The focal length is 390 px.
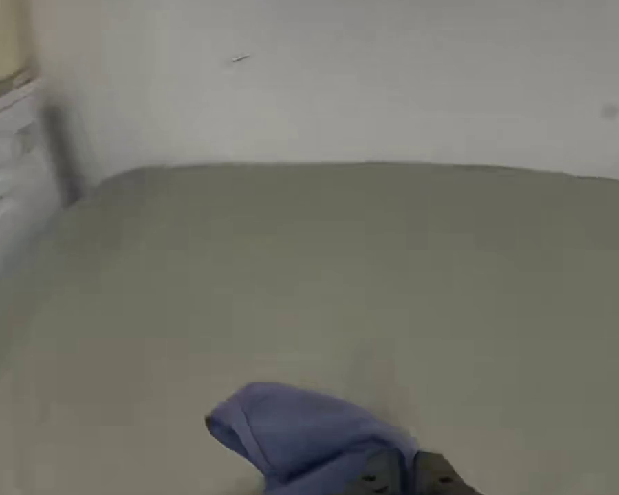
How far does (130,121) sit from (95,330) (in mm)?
732

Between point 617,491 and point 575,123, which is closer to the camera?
point 617,491

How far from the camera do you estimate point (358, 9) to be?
811 millimetres

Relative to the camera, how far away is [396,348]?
1.462 ft

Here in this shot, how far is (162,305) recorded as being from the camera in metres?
0.572

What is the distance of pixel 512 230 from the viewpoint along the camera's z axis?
635 mm

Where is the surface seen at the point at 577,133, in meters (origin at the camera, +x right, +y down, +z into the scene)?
(0.686, -0.333, 0.841)

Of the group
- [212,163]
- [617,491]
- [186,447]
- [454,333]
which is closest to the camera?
[617,491]

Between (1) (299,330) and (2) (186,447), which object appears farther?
(1) (299,330)

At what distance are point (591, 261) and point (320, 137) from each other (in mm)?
712

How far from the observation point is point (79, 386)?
1.501 ft

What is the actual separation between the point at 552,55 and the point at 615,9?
22.2cm

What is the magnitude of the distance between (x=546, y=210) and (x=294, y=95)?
65.6cm

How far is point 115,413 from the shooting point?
417 mm

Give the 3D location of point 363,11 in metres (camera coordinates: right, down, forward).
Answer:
(0.093, -0.554, 0.810)

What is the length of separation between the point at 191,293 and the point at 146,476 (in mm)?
288

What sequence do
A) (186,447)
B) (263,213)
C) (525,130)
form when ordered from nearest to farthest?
(186,447), (263,213), (525,130)

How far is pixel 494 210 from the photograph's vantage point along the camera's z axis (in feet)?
2.297

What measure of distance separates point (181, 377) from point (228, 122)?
0.751m

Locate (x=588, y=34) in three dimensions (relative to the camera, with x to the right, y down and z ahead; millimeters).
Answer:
(632, -561, 698)

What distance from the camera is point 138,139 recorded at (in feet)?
3.557

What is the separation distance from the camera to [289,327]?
49.9 centimetres
